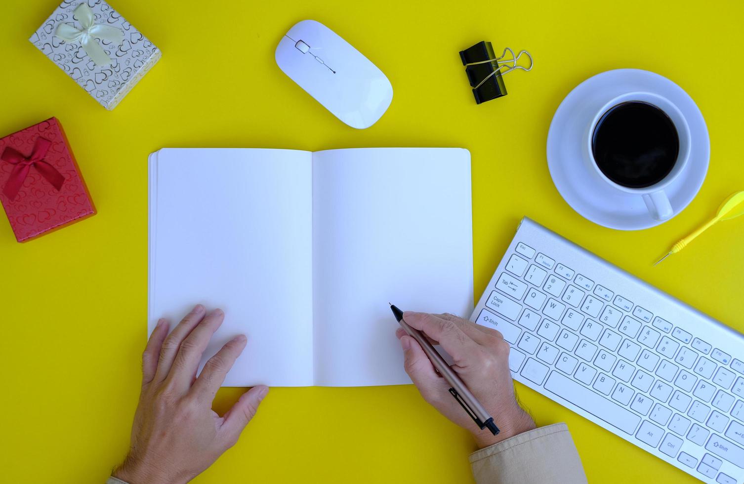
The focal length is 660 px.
distance the white saucer @ x=582, y=178 to the open notebook @ x=311, y=253:
25 centimetres
sensor-to-silver ballpoint pen distance:
55 centimetres
lens-to-open notebook distance:
60 centimetres
the white saucer depth:
59 centimetres
camera range to the white wireless mouse:
59 centimetres
dist the silver ballpoint pen @ x=449, y=377 to the white wireless mouse @ x=335, y=73:
28 centimetres
camera-to-white coffee cup distance:
53 centimetres
